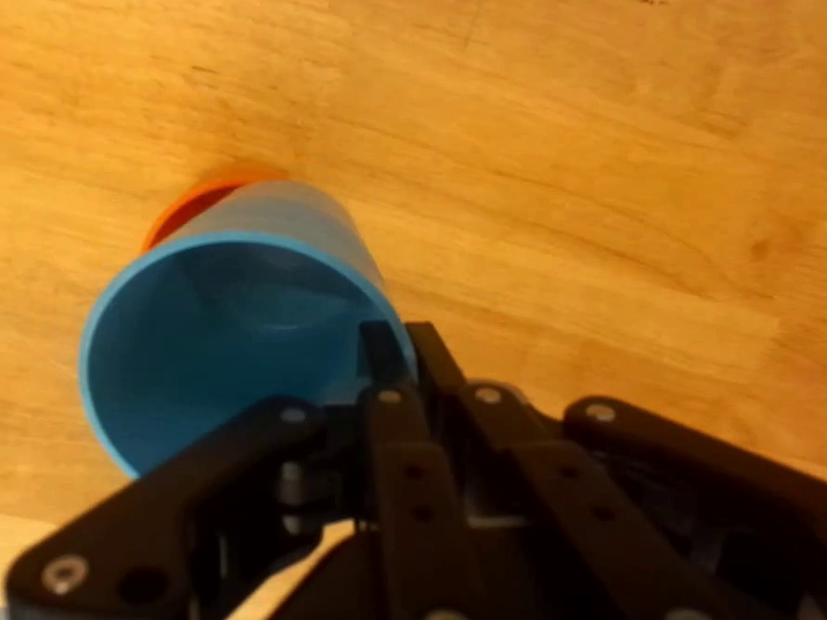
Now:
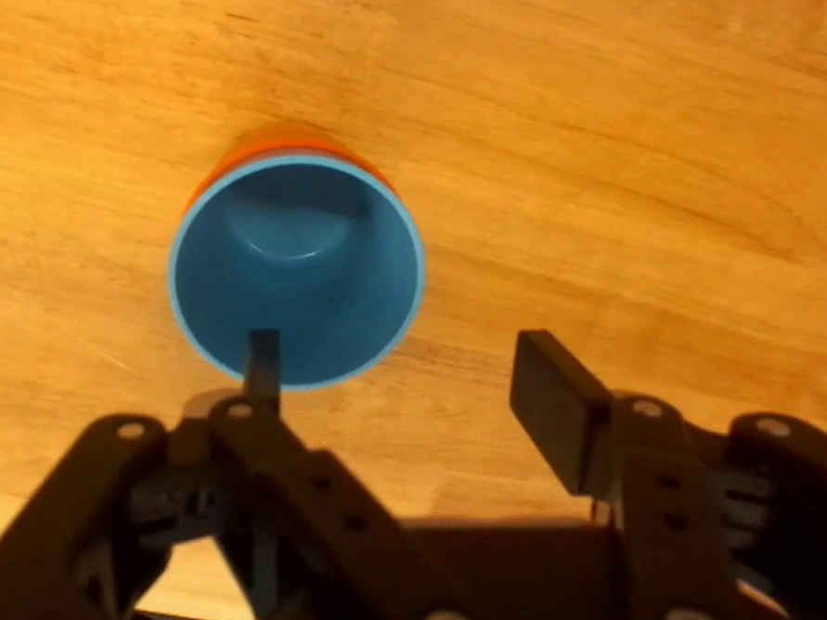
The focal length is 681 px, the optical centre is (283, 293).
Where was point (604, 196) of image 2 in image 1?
[533, 235]
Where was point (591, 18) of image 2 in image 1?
[517, 78]
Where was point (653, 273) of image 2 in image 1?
[580, 306]
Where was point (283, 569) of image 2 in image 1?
on the gripper
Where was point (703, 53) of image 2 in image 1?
[616, 111]
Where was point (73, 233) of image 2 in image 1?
[47, 260]
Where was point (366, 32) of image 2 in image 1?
[316, 86]
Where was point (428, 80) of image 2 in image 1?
[373, 129]
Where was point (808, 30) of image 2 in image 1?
[707, 93]
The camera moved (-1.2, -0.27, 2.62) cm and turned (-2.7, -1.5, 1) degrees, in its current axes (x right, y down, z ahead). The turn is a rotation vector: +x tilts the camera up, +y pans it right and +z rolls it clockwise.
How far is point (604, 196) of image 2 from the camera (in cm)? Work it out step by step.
Match in image 1: (533, 235)
Lens distortion: small
Corrected for the turn = (533, 235) rotated by (2.7, 1.5, -1) degrees = (553, 197)
Shift in x = 553 - 604 = -51 px
Pixels from centre = 553 - 283 = 270 px
Depth = (focal length × move right - pixels from centre × move ahead) / shift = (681 × (-1.2) - 270 × 2.62) / (-51) = (-817.2 - 707.4) / (-51) = -1524.6 / (-51) = 29.9 cm
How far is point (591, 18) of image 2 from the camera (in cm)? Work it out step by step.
Match in image 1: (517, 78)
Lens distortion: small
Corrected for the turn = (517, 78) rotated by (2.7, 1.5, -1) degrees = (537, 36)
Shift in x = 537 - 591 = -54 px
Pixels from centre = 537 - 283 = 254 px
Depth = (focal length × move right - pixels from centre × move ahead) / shift = (681 × (-1.2) - 254 × 2.62) / (-54) = (-817.2 - 665.48) / (-54) = -1482.68 / (-54) = 27.5 cm
